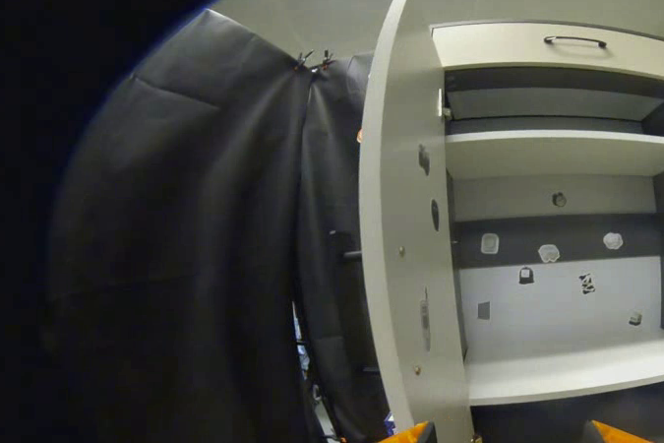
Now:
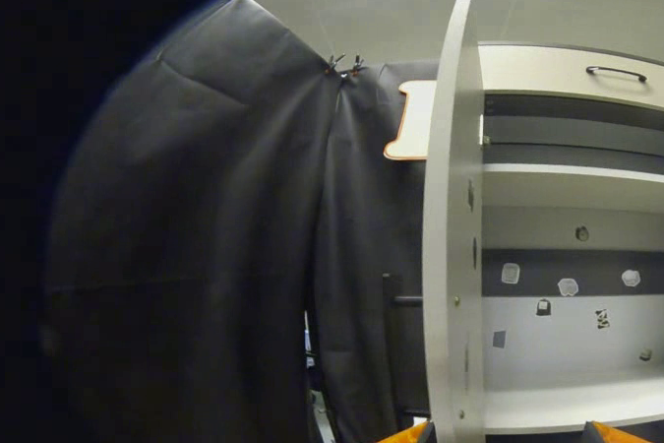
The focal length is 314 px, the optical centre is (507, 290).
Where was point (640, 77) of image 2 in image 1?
[600, 43]
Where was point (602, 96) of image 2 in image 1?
[562, 63]
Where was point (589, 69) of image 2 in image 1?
[547, 39]
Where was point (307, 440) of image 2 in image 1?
[306, 433]
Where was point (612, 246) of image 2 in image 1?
[591, 210]
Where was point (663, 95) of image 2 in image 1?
[624, 59]
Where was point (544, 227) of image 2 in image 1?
[520, 197]
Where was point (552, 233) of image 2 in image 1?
[528, 201]
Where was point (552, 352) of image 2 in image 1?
[539, 322]
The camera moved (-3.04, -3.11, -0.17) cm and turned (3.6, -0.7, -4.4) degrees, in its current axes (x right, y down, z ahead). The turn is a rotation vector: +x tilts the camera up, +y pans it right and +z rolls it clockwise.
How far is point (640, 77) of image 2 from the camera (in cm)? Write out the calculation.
Same point in image 1: (600, 43)
Lens distortion: too large to triangulate
Depth by eye ~ 39.2 cm
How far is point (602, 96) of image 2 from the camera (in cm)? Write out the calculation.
Same point in image 1: (562, 63)
Lens distortion: too large to triangulate
Depth by eye ~ 40.7 cm
